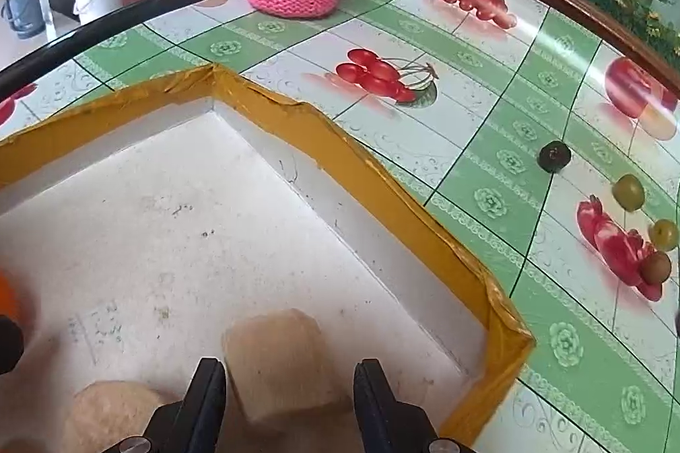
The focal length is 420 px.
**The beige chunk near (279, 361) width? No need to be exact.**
1 in.

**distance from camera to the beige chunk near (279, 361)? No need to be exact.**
5 in.

